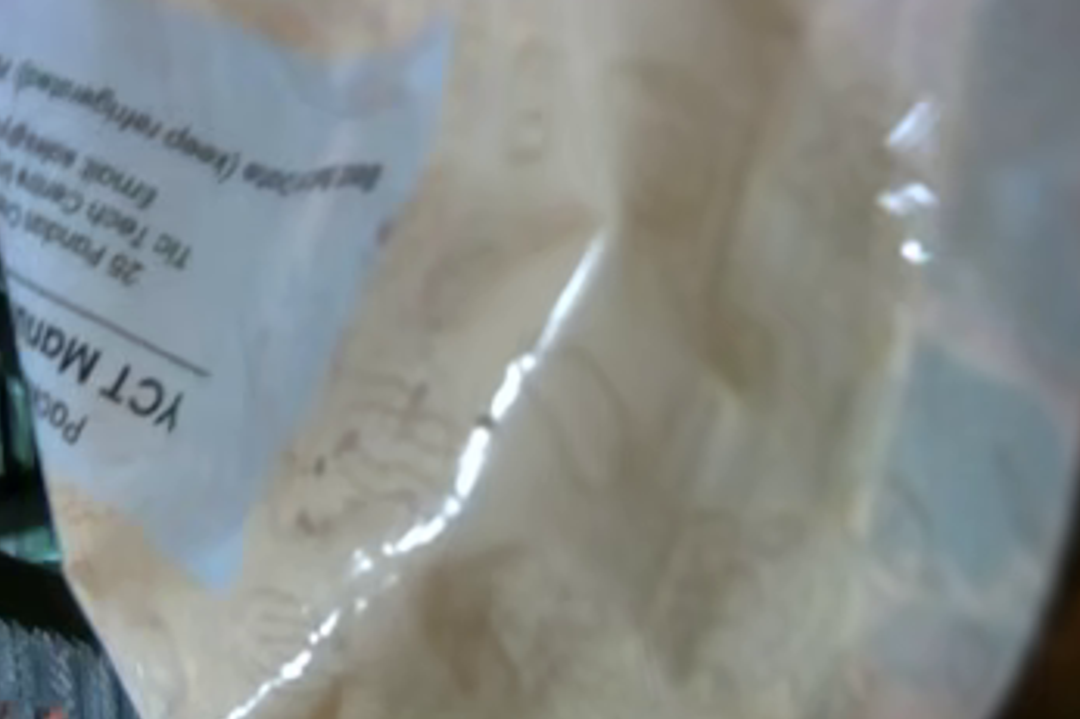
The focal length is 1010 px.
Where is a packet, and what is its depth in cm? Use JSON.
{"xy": [561, 219], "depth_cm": 9.2}
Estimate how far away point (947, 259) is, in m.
0.072
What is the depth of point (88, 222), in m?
0.113
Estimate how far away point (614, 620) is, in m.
0.096
